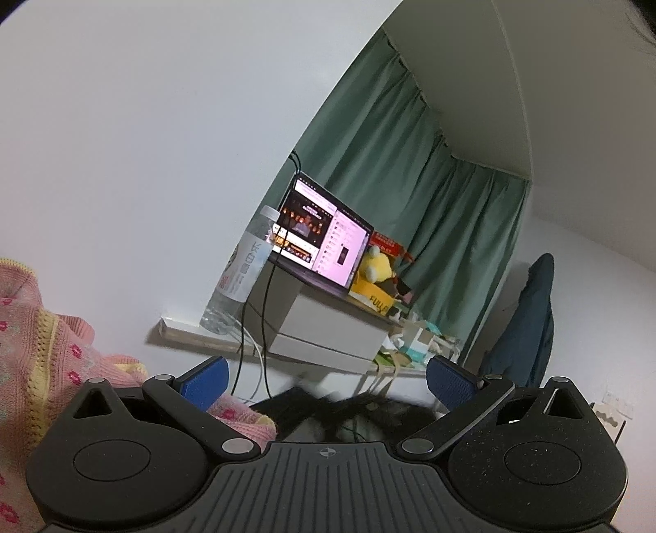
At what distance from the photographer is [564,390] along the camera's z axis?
0.076m

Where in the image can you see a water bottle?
[242, 271]

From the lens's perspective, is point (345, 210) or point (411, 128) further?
point (411, 128)

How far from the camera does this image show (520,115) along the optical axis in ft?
3.885

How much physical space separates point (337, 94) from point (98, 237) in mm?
1052

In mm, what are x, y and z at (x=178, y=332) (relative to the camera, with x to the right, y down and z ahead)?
(-210, 68, 398)

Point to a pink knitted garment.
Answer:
(45, 353)

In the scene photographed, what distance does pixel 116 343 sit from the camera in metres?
0.352

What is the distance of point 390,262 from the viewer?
4.585 ft

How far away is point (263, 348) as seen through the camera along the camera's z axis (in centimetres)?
51.9

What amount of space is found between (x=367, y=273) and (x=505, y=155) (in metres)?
1.224

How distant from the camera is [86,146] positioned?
235mm

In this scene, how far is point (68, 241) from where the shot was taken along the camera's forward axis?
262 millimetres

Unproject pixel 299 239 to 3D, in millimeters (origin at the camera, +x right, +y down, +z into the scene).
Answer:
(-56, -97, 654)

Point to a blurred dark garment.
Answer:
(349, 410)

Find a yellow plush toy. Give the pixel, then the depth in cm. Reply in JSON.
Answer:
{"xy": [375, 267], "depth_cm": 131.4}

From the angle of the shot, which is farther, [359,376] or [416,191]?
[416,191]

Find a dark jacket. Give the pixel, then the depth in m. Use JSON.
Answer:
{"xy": [529, 324], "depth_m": 1.476}

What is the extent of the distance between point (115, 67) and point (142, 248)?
23.2cm

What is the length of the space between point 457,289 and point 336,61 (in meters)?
1.577

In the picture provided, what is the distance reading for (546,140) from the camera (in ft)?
4.055

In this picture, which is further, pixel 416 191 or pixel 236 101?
pixel 416 191

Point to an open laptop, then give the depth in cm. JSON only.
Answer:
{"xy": [324, 238], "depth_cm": 69.7}
